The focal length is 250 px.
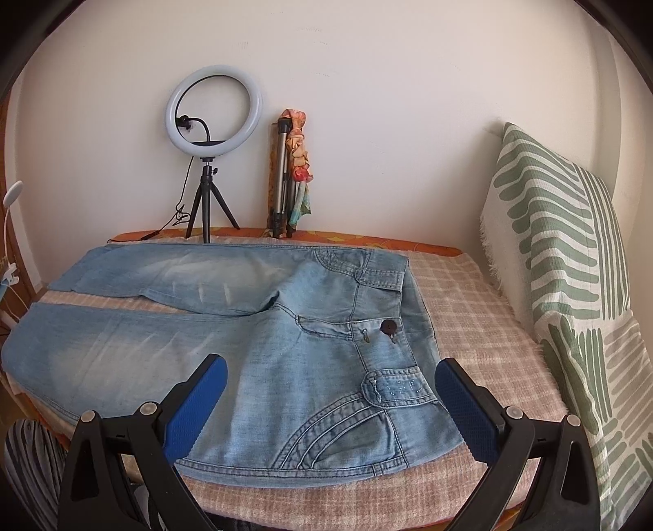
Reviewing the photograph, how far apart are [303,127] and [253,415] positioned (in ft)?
1.98

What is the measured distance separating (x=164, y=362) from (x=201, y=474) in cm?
16.3

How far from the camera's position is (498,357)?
0.33m

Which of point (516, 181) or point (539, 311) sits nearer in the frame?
point (539, 311)

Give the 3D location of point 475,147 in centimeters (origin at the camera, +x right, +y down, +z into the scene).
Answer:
(39.9, -37.0, 52.8)

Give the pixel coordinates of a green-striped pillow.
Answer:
[571, 286]

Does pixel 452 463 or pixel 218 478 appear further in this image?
pixel 452 463

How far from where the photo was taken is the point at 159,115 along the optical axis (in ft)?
1.58

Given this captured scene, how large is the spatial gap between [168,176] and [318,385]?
71.7cm

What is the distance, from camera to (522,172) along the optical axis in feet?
1.41

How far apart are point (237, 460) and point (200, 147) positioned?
0.63m

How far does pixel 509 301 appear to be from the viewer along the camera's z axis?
1.515 ft

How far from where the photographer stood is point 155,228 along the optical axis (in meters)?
0.69

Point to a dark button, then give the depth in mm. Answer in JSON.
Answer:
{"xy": [389, 327], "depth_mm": 353}

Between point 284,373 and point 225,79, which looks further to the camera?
point 225,79

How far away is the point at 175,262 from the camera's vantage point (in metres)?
0.49

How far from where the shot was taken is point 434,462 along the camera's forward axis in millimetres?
200

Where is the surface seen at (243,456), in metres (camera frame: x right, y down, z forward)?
(-0.085, 0.170, 0.195)

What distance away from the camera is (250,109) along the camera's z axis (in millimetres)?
483
